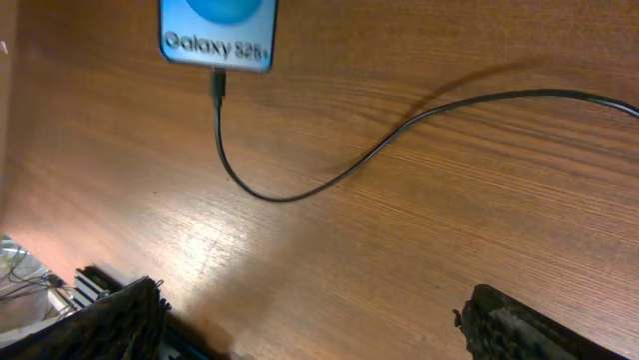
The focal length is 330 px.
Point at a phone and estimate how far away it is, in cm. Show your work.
Pixel: (216, 31)
Edges: (160, 36), (274, 36)
Apparent size = 274 - 160 = 114 px
Actual size ~ 7.5 cm
Distance = focal length * actual size / apparent size = 330 * 7.5 / 114 = 21.7 cm
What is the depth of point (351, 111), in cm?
31.6
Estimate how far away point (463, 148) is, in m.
0.270
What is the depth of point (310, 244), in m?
0.339
